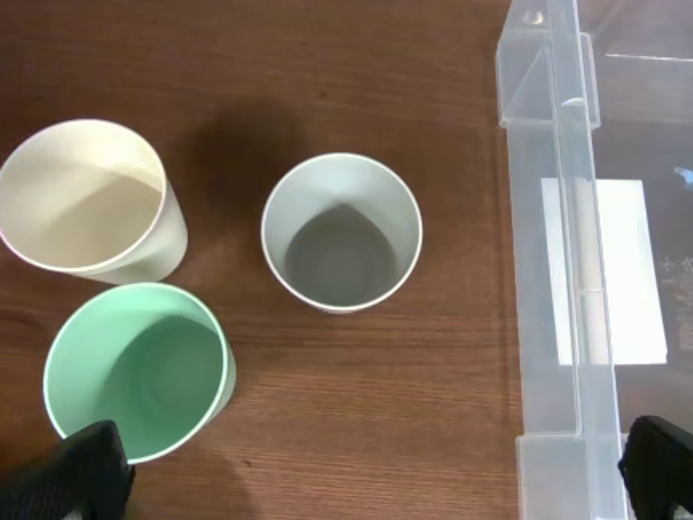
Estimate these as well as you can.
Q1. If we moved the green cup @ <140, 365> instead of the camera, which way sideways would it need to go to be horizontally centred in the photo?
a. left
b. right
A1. b

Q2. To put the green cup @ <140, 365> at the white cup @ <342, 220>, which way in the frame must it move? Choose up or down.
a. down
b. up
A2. b

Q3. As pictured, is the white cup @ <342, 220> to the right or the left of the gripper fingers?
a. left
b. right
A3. a

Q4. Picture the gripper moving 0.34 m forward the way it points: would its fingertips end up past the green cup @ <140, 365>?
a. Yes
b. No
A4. a

